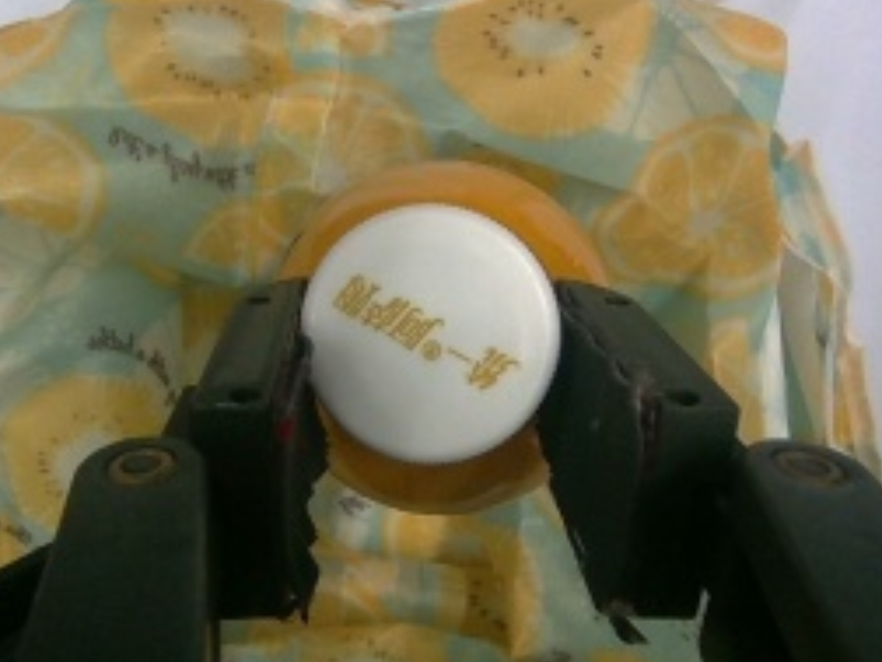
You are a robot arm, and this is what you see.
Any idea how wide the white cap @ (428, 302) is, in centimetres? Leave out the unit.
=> 3.0
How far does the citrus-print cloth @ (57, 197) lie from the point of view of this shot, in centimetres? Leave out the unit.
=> 16.8
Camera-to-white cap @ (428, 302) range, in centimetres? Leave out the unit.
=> 9.4
